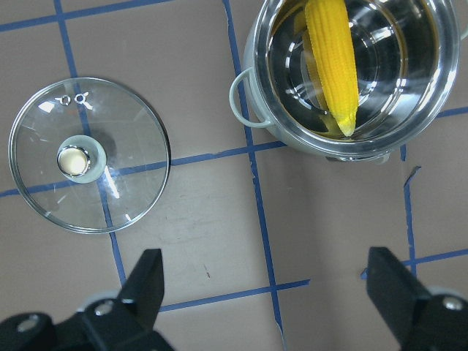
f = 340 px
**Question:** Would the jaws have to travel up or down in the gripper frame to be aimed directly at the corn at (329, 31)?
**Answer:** up

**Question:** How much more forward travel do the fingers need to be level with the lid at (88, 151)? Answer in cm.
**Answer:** roughly 31.3 centimetres

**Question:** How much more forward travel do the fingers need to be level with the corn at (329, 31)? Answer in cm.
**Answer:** roughly 29.5 centimetres

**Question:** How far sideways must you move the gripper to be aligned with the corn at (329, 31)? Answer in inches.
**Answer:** right 3.5 inches

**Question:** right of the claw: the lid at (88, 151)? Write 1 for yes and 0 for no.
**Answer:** 0

